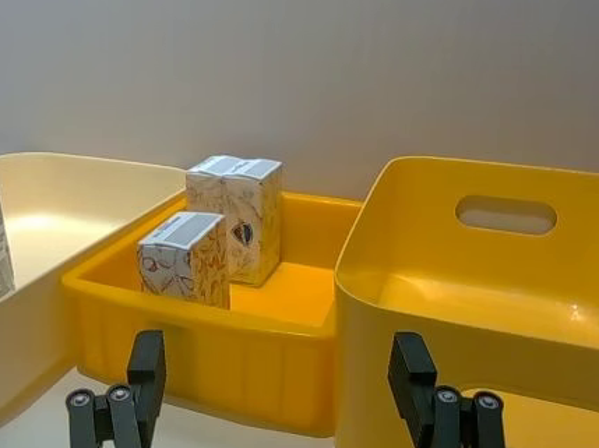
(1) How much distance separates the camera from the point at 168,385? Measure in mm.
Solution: 342 mm
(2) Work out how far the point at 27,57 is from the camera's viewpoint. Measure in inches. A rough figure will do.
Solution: 23 in
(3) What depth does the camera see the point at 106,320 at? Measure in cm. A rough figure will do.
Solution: 33 cm
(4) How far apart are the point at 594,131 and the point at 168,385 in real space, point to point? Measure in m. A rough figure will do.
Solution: 0.38 m
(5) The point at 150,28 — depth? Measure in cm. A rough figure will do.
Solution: 53 cm
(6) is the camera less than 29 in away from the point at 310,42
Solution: Yes
